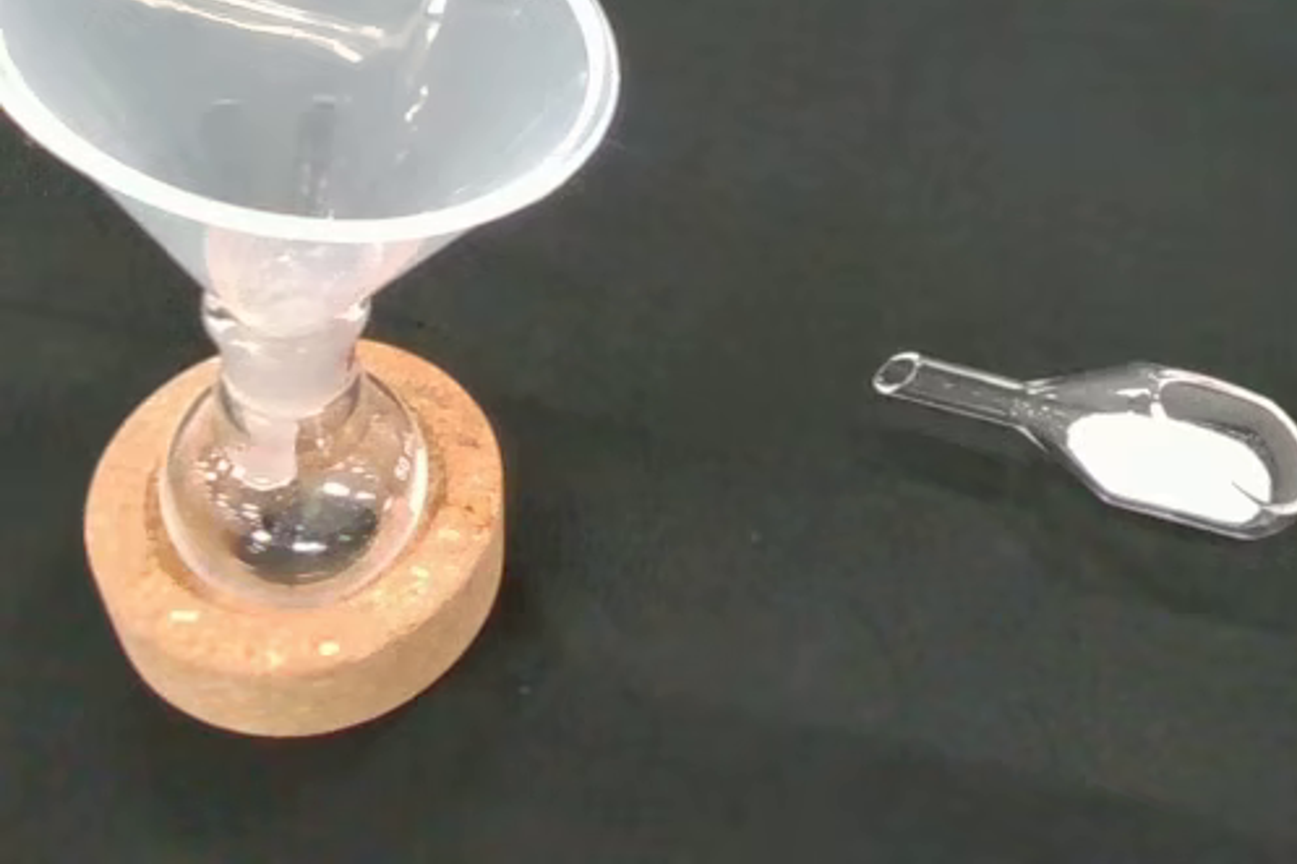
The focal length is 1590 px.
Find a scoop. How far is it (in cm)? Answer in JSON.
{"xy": [1186, 447], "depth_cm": 38.7}
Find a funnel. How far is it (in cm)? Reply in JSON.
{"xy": [317, 61], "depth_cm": 26.1}
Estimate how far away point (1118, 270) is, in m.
0.435
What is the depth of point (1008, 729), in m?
0.341
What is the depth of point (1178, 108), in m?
0.483
